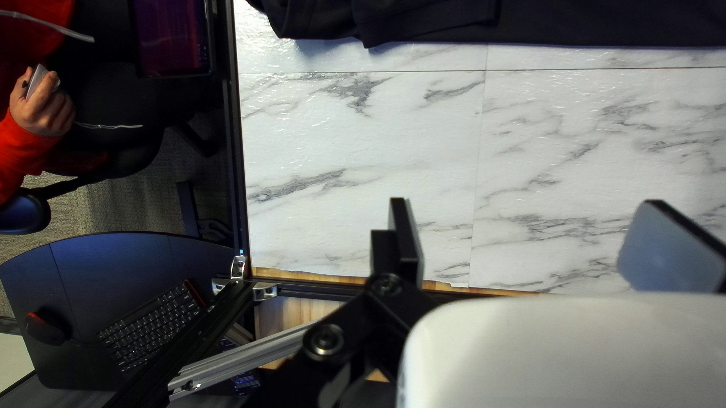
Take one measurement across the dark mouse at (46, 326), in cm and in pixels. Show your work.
Real size ≈ 6.8 cm
Edge pixels: (39, 341), (52, 315)
Size in the image = √((52 − 39)² + (341 − 315)²) = 29 px
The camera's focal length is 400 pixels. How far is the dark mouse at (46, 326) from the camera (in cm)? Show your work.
Distance = focal length × real size ÷ size in the image = 400 × 6.8 ÷ 29 = 93.8 cm
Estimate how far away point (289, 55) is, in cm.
49.5
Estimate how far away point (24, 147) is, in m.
0.690
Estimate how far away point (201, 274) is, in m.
0.824
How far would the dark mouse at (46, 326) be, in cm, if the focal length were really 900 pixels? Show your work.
Distance = focal length × real size ÷ size in the image = 900 × 6.8 ÷ 29 = 211.0 cm
